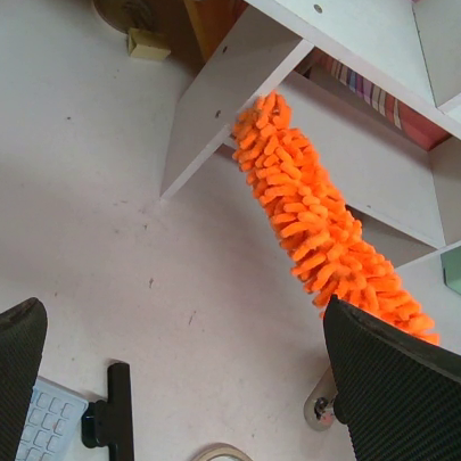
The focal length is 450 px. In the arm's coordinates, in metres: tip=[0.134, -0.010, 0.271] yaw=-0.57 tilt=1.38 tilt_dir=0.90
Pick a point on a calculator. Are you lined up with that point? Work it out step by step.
Calculator: pixel (56, 412)
Where the gripper would land, going straight down: (28, 409)
Gap right in the picture ≈ 0.019 m
Gap up in the picture ≈ -0.003 m
Picture right, in the arm's axes = (cos(yaw), sin(yaw)) = (cos(-0.57), sin(-0.57)) = (0.842, -0.540)
Picture up, in the arm's axes = (-sin(yaw), cos(yaw)) = (0.540, 0.842)
Move = gap right · picture right + gap up · picture up = 0.019 · (0.842, -0.540) + (-0.003) · (0.540, 0.842) = (0.014, -0.013) m
New position = tip + move = (0.134, -0.010) + (0.014, -0.013) = (0.148, -0.023) m
Distance to move = √(0.014² + (-0.013)²) = 0.019 m
Lined up (within 0.02 m)? 0.019 < 0.02, so yes
